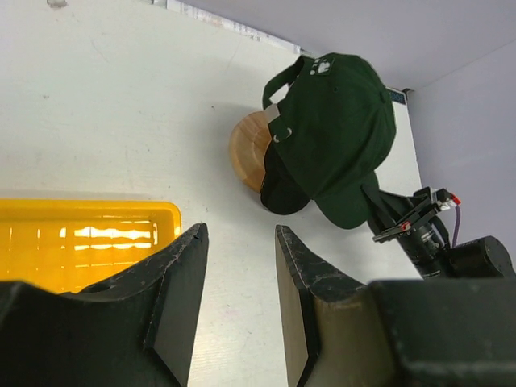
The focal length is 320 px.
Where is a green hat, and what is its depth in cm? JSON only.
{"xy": [332, 126], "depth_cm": 38.9}
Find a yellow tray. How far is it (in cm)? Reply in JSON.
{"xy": [61, 246], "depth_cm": 39.1}
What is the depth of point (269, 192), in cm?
50.4
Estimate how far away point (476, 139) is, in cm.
77.6
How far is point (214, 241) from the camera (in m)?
0.500
